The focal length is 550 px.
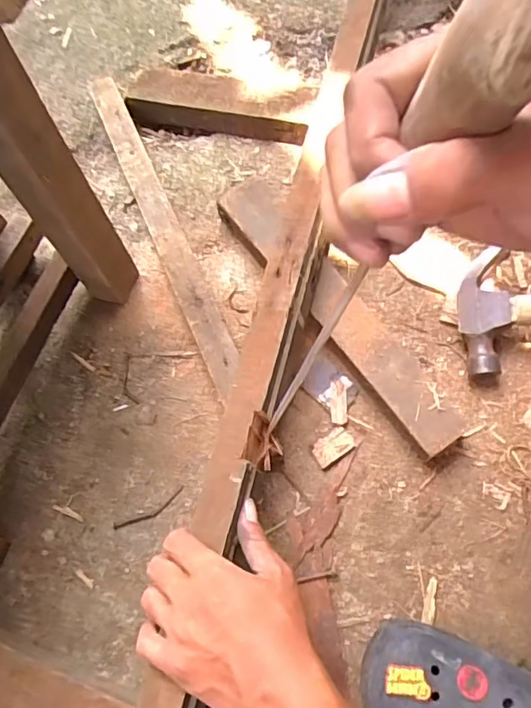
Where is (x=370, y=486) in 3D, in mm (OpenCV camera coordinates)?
(95, 120, 497)

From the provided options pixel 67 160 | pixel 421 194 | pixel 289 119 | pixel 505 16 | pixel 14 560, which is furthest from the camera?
pixel 289 119

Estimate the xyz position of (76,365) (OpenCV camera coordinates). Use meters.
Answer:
(-0.196, 0.012, 0.567)

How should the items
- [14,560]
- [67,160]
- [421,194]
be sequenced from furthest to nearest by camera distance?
[14,560]
[67,160]
[421,194]

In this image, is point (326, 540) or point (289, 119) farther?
point (289, 119)

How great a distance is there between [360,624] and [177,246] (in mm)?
403

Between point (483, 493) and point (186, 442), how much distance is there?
0.904 feet

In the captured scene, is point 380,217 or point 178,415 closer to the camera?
point 380,217

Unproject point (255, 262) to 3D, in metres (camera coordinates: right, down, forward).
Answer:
(-0.011, -0.099, 0.592)

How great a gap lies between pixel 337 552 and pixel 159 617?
17.0 cm

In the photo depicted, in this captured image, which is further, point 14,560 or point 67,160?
point 14,560

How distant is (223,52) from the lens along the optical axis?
2.491 feet

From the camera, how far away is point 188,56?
75.0cm

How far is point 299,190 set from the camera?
0.516m

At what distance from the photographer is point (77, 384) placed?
55.9 centimetres

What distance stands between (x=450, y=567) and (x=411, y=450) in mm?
103

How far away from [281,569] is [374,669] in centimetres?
10.9

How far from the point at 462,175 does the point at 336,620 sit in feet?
1.347

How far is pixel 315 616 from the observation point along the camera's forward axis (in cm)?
46.2

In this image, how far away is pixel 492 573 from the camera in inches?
18.12

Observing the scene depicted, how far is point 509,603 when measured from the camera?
0.452 metres

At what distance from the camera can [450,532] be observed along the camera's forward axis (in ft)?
1.563

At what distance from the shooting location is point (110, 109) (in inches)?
26.47
